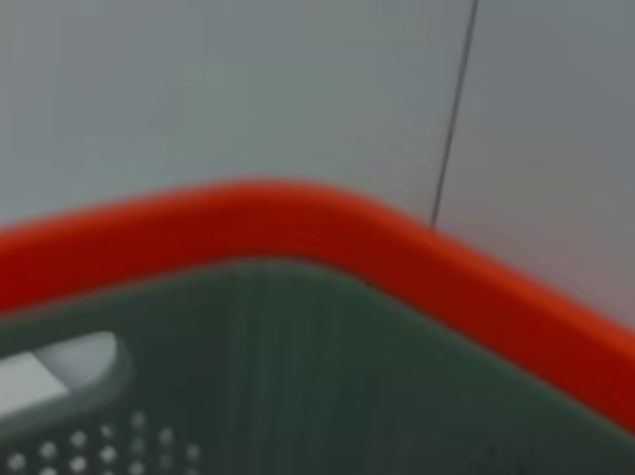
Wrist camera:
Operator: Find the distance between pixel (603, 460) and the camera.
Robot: 31.6 centimeters
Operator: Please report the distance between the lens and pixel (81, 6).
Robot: 50.1 centimeters
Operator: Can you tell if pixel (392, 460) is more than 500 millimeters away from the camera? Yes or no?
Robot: No
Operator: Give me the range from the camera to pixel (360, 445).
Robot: 37.9 centimeters
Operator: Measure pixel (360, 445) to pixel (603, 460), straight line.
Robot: 9.0 centimeters
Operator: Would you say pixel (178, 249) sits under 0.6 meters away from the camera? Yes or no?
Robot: Yes
